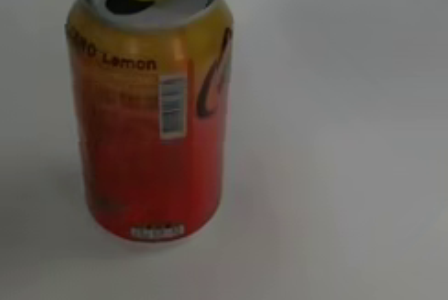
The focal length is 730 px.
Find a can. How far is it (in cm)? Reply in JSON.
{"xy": [149, 57], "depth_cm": 26.1}
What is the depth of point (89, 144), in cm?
30.2
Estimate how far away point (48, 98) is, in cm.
41.0
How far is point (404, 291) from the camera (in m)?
0.334
